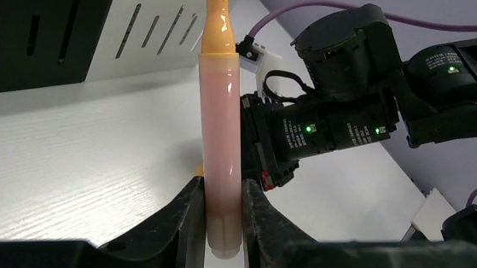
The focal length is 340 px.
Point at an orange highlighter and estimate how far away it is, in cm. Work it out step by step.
Position in the image: (219, 58)
Opposite edges: (201, 117), (239, 117)
Apparent size = 239 - 201 = 38 px
Real size ≈ 1.3 cm
Distance = focal length · real size / apparent size = 340 · 1.3 / 38 = 11.6 cm
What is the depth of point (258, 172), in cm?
33.2
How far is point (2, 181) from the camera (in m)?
0.277
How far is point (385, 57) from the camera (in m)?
0.261
